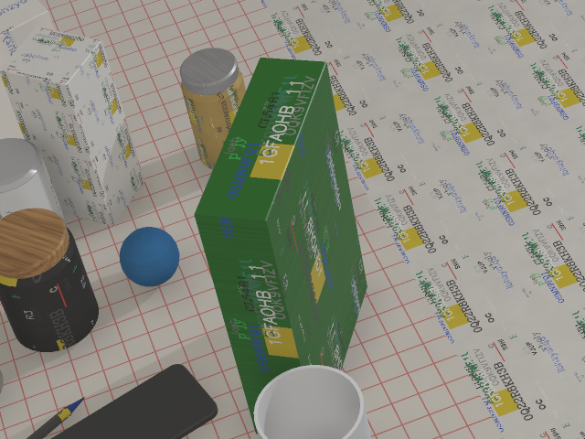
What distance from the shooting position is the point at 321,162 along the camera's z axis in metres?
1.33

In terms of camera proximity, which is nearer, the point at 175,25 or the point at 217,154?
the point at 217,154

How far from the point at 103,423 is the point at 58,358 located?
10.2 cm

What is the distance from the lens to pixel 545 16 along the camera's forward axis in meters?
3.03

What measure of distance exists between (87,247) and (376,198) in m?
1.21

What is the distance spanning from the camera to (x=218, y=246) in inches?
48.95

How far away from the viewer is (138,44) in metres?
1.82

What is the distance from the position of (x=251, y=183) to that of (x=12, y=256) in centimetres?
31.0

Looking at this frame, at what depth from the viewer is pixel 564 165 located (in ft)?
9.05

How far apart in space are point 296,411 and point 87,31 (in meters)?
0.66

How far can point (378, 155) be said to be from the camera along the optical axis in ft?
9.34

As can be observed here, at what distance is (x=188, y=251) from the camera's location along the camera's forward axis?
1.58 meters

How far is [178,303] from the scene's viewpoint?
154.0 cm

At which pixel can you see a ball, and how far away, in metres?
(149, 256), 1.520 metres

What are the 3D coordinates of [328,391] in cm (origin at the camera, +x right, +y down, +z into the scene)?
(3.0, 14.1, 134.2)

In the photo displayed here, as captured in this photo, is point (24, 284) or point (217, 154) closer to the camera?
point (24, 284)

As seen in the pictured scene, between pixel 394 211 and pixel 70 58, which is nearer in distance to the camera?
pixel 70 58

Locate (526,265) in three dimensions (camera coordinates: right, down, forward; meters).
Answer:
(0.375, 0.074, 2.618)
